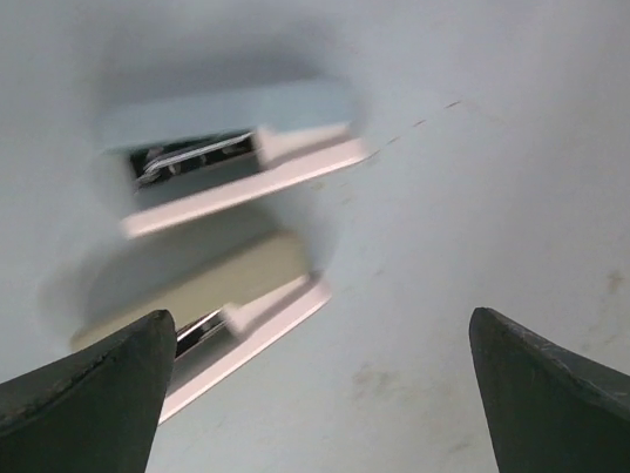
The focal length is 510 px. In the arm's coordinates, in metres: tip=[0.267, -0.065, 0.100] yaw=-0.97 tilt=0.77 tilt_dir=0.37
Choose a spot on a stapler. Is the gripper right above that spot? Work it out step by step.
Stapler: pixel (237, 305)
Spot straight below the gripper: (290, 281)
Gap right in the picture ≈ -0.023 m
Gap up in the picture ≈ -0.010 m
Picture right, in the arm's axes = (cos(yaw), sin(yaw)) = (cos(-0.97), sin(-0.97)) = (0.565, -0.825)
Picture up, in the arm's axes = (-sin(yaw), cos(yaw)) = (0.825, 0.565)
Move = gap right × picture right + gap up × picture up = -0.023 × (0.565, -0.825) + (-0.010) × (0.825, 0.565) = (-0.021, 0.013) m
Goal = tip + move = (0.267, -0.065) + (-0.021, 0.013) = (0.246, -0.052) m
Length of the move = √((-0.021)² + 0.013²) = 0.025 m
Lined up (within 0.02 m)? 0.025 ≥ 0.02, so no
